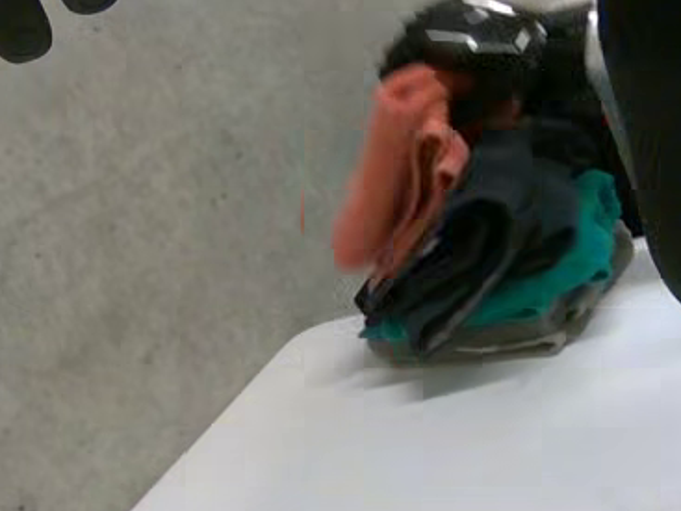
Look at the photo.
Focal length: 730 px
**Question:** Tell me if pixel (x=505, y=430) is farther away than pixel (x=284, y=10). Format: JSON
**Answer:** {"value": false}

**Question:** distance camera pixel (x=52, y=223)
In centimeters, please. No need to be exact. Format: JSON
**Answer:** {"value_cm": 73}

**Question:** Depth to pixel (x=121, y=335), please. In centimeters, please. No need to be exact. Format: JSON
**Answer:** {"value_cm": 77}

**Question:** Depth of pixel (x=212, y=181) from the viewer? In centimeters, please. No need to be exact. Format: JSON
**Answer:** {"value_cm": 94}

**Question:** Estimate depth: pixel (x=43, y=441). In centimeters, please. No need to be exact. Format: JSON
**Answer:** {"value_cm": 67}

**Question:** What is the depth value of pixel (x=416, y=495)? In centimeters, please. No need to be exact. Format: JSON
**Answer:** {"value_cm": 52}

**Question:** Pixel (x=52, y=223) is how far from pixel (x=284, y=10)? In centimeters, please. No need to be exact. Format: JSON
**Answer:** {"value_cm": 61}

